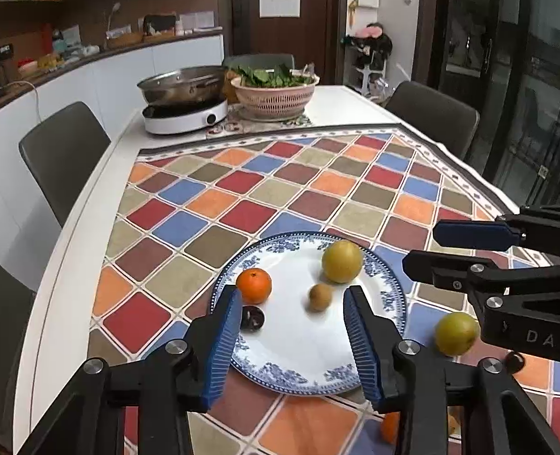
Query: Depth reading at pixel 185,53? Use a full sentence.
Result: The range from the camera to pixel 185,53 is 1.535 metres.
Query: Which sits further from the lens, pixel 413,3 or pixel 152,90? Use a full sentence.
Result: Depth comparison of pixel 152,90 and pixel 413,3: the farther is pixel 413,3.
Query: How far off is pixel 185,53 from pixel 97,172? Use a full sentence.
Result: From pixel 97,172 to pixel 185,53 it is 1.363 metres.
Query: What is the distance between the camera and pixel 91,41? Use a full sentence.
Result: In this image, the depth of pixel 91,41 is roughly 1.433 metres.
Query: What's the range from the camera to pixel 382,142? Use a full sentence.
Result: The z-distance from the camera to pixel 382,142 is 0.663 metres.
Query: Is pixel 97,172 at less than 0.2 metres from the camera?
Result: no
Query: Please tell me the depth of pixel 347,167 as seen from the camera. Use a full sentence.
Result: The photo places pixel 347,167 at a depth of 0.560 metres.
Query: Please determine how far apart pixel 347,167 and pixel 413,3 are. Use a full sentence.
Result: Pixel 347,167 and pixel 413,3 sit about 1.769 metres from each other.
